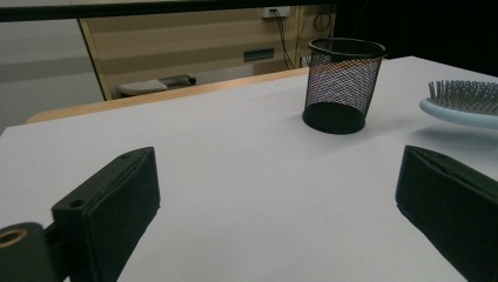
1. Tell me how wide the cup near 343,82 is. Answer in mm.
Around 77 millimetres, I'd say.
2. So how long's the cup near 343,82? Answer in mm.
I'd say 126 millimetres.
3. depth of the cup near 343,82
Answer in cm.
Maybe 28 centimetres.
